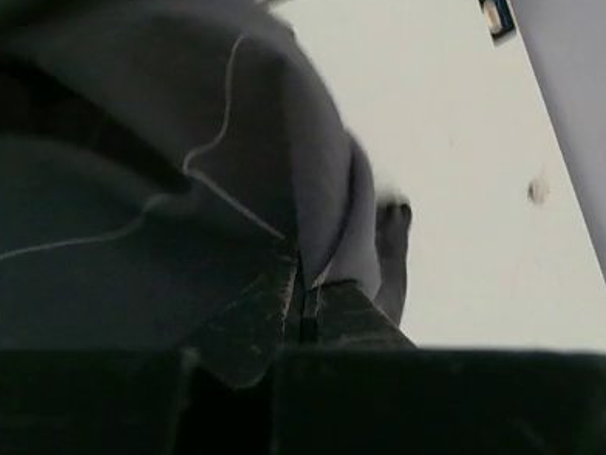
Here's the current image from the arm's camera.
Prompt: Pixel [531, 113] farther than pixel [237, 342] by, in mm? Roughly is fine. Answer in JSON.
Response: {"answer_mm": 497}

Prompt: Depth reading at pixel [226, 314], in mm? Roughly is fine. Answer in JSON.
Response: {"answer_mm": 96}

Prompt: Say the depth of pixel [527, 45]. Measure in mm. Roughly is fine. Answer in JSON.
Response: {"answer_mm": 576}

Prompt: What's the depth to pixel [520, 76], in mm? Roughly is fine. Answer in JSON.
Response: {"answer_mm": 571}

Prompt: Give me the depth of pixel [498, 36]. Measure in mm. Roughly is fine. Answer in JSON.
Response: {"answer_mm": 552}

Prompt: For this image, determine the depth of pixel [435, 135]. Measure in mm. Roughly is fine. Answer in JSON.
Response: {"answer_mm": 526}

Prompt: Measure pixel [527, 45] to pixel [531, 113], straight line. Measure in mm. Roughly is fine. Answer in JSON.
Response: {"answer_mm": 68}

